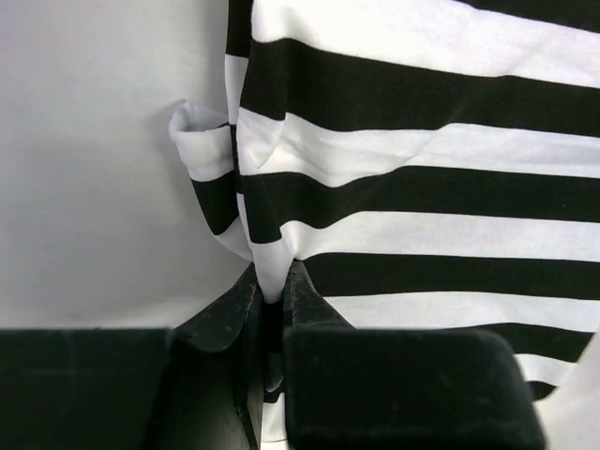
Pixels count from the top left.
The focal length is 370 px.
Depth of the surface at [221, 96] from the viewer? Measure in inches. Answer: Looks like 4.8 in.
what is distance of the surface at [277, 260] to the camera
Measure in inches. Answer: I'd estimate 5.1 in.
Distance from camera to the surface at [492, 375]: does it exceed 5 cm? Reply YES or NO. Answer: NO.
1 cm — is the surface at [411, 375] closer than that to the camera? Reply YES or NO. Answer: NO.
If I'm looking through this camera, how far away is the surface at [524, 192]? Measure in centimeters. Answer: I'd say 17.3 cm.
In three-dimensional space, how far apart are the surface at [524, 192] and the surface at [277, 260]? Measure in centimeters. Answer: I'd say 12.6 cm.
